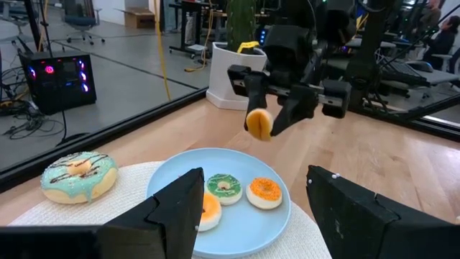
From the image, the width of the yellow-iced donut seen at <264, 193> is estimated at 47 mm.
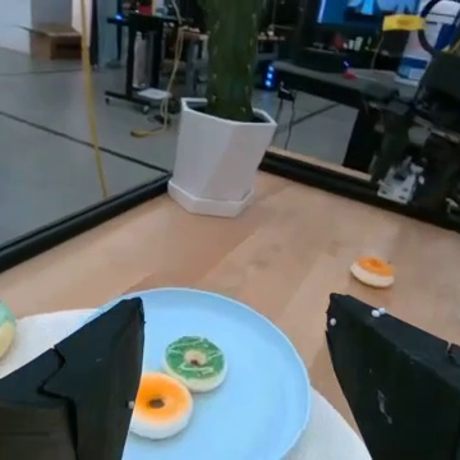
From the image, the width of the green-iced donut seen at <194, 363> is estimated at 49 mm.
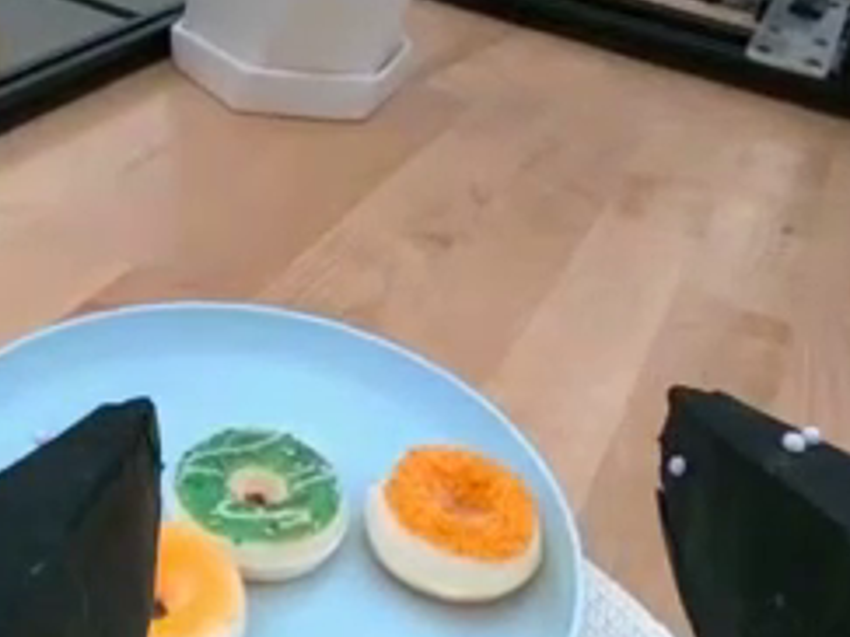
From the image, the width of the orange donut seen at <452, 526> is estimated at 48 mm.
